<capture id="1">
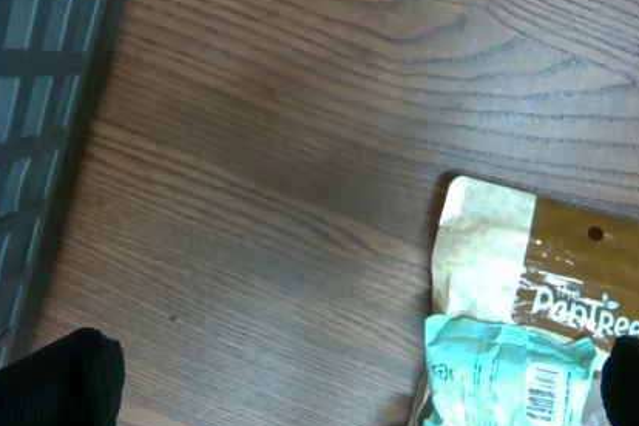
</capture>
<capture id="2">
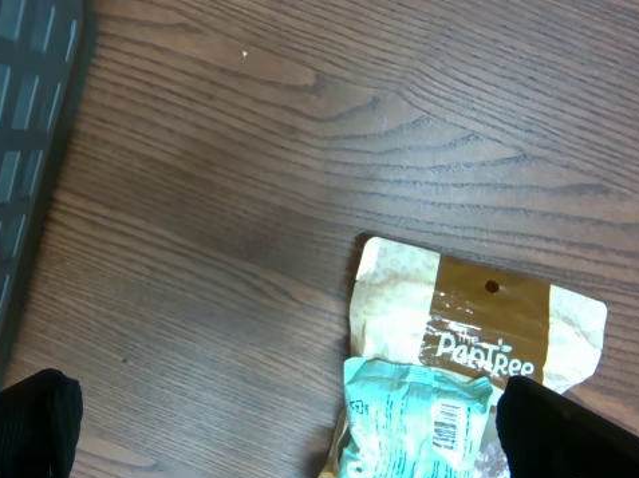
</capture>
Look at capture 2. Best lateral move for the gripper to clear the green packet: left.
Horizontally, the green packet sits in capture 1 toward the right.
